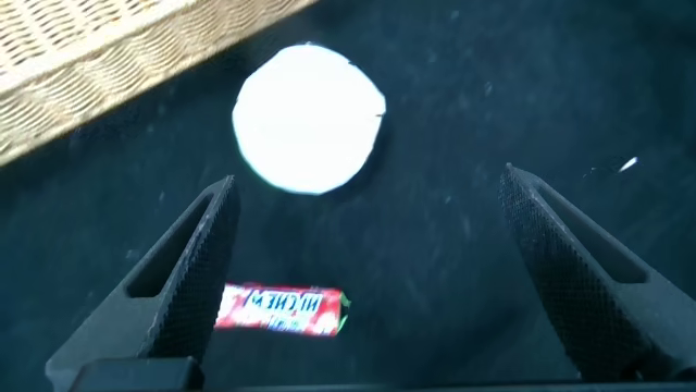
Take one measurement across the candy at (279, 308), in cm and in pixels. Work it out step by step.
Real span ~ 2.8 cm
Opposite edges: (278, 330), (280, 287)
Span in the image = sqrt((280 - 278)**2 + (330 - 287)**2) = 43 px
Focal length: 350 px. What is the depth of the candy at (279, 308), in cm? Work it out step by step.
Depth = focal length * real span / span in the image = 350 * 2.8 / 43 = 22.8 cm
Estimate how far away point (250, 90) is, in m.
0.242
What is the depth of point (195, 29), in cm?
23.8
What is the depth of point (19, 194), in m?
0.238
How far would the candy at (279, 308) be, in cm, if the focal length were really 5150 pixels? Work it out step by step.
Depth = focal length * real span / span in the image = 5150 * 2.8 / 43 = 335.3 cm
